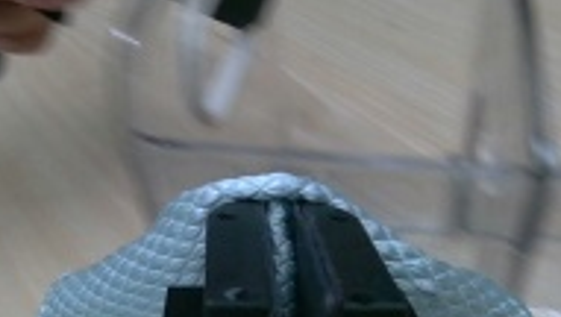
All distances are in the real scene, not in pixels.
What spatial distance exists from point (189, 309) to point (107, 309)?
1.43 inches

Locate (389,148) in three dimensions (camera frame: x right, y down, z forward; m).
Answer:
(0.052, -0.004, 0.321)

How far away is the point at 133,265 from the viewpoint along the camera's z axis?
0.111 meters

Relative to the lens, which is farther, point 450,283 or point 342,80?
point 342,80

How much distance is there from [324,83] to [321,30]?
5.9cm

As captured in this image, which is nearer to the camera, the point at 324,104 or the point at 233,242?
the point at 233,242

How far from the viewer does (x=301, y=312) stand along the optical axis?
0.089 metres

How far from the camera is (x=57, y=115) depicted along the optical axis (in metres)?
0.363

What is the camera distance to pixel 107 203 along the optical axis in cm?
30.3

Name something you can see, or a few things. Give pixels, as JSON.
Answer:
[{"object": "pale blue cleaning cloth", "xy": [171, 277]}]

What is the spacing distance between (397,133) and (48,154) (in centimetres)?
18.4

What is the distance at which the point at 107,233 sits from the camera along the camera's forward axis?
0.287 m

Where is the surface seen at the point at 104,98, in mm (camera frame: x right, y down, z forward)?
(-105, -36, 374)

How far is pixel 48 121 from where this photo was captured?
359 mm

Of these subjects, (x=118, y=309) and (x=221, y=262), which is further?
(x=118, y=309)

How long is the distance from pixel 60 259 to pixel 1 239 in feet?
0.118

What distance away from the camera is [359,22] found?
0.419 meters

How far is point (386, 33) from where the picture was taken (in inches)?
15.96
